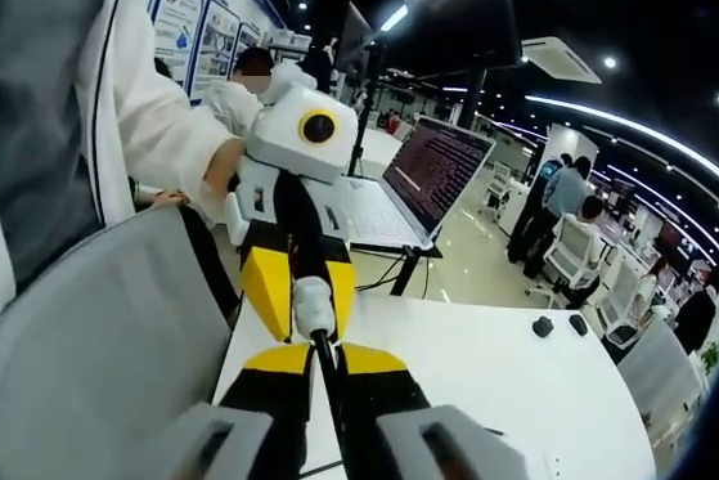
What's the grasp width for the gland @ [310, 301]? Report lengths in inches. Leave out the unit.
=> 0.8
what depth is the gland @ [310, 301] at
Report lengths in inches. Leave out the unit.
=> 5.2
